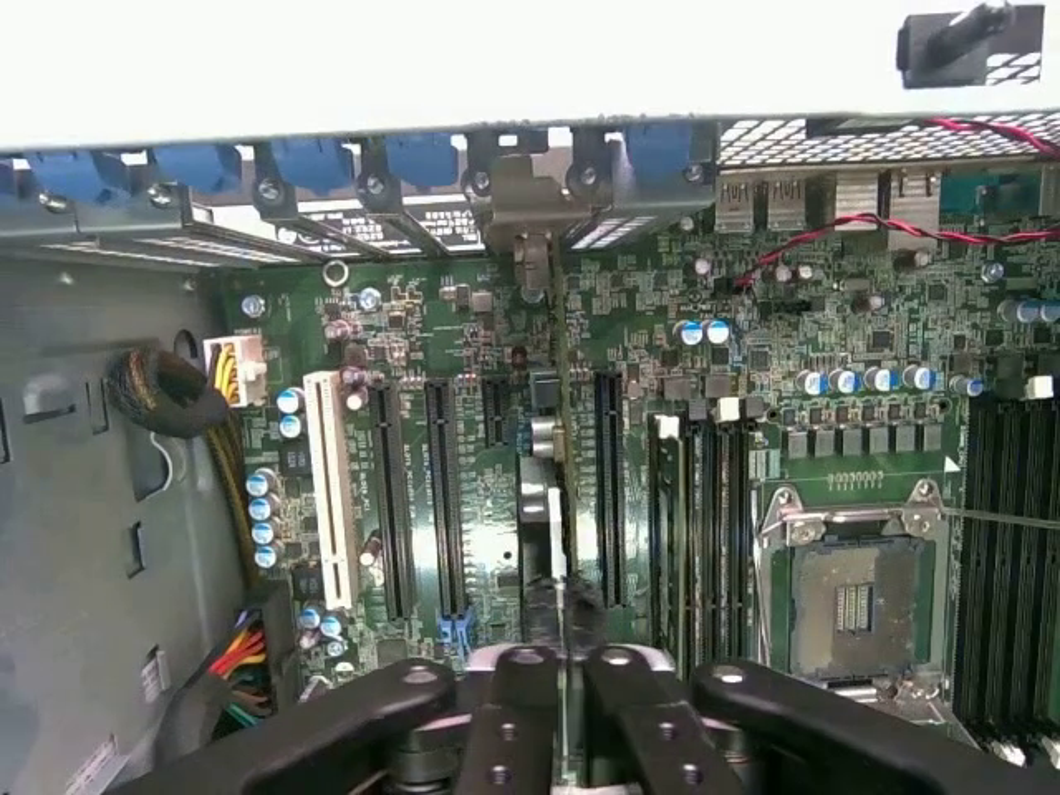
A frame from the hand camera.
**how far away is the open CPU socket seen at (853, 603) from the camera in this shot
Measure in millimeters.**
Close to 256 mm.

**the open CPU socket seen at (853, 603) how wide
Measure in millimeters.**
Maybe 55 mm.

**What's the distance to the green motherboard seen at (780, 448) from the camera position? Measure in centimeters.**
It's about 24.7 cm away.

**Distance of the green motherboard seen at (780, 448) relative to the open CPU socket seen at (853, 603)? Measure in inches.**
approx 2.8 in

